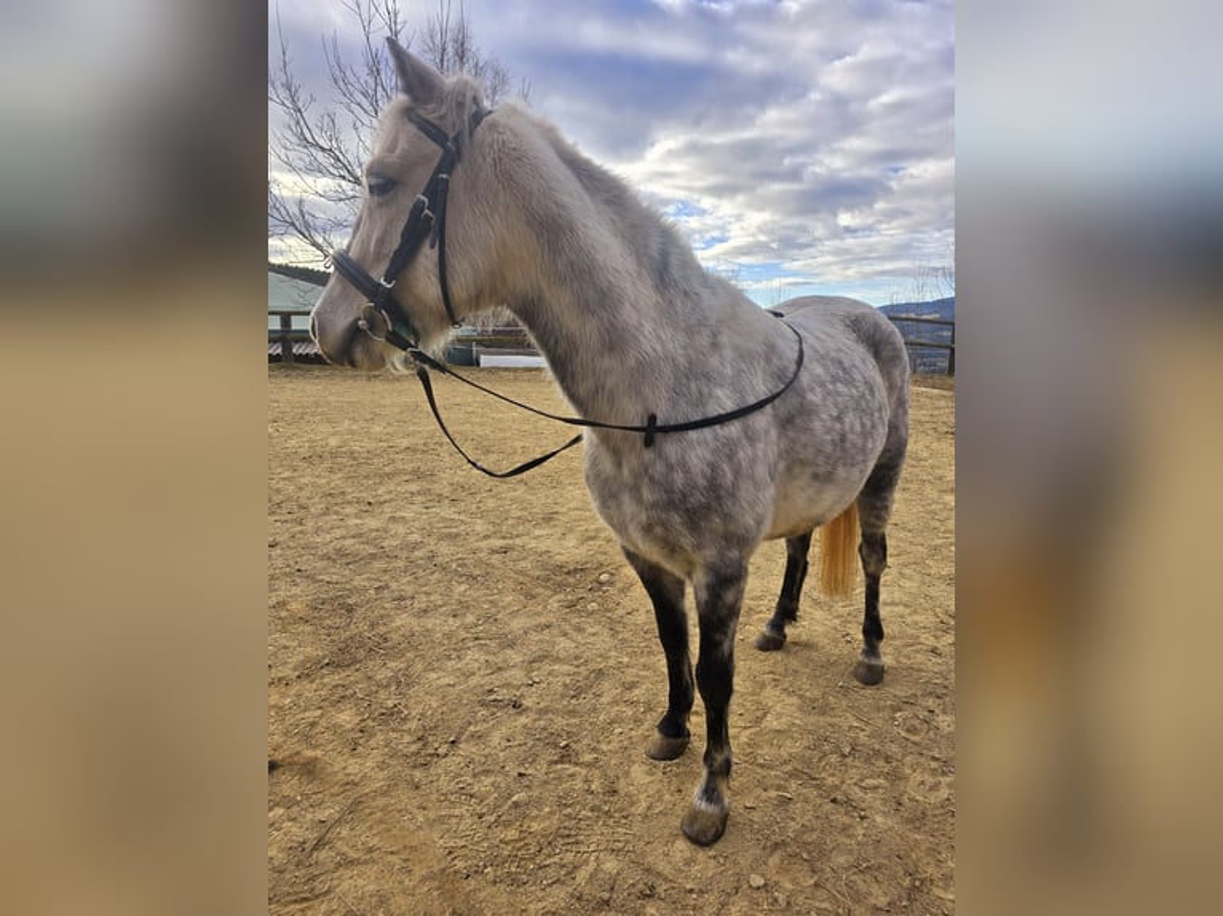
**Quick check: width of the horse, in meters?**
0.48 m

